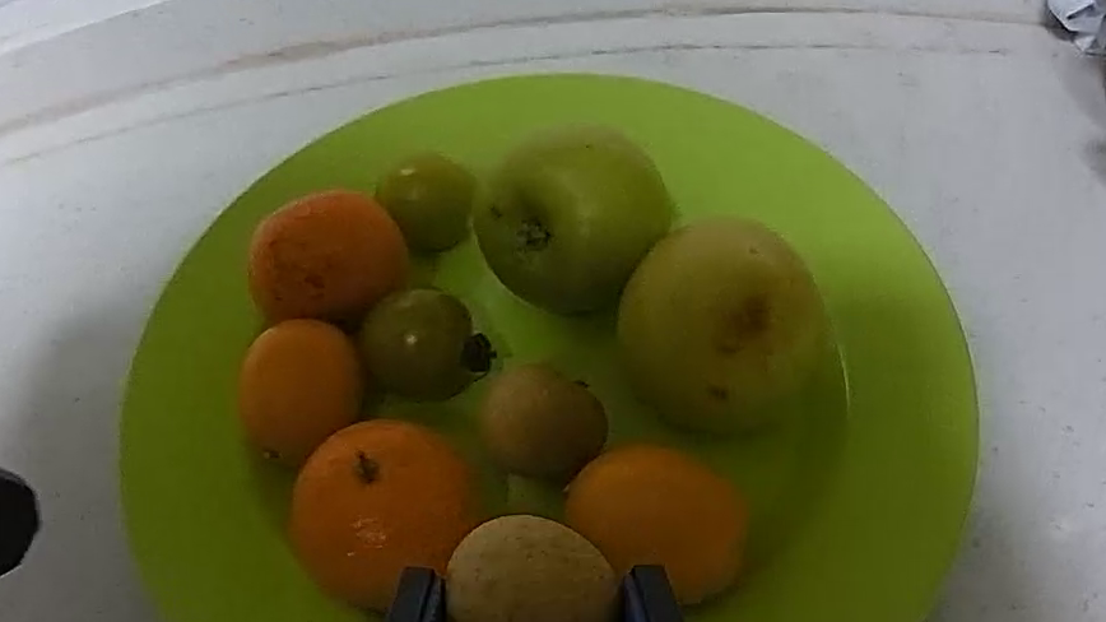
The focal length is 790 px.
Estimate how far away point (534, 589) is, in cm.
10.8
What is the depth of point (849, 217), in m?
0.209
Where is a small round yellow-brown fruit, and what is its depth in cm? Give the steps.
Position in the image: (530, 590)
Edge pixels: (447, 602), (617, 602)
Size in pixels = 617 − 447 = 170 px
True size ≈ 2.5 cm
Distance from the camera = focal length × true size ÷ size in pixels = 790 × 2.5 ÷ 170 = 11.6 cm
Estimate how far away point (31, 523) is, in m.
0.103
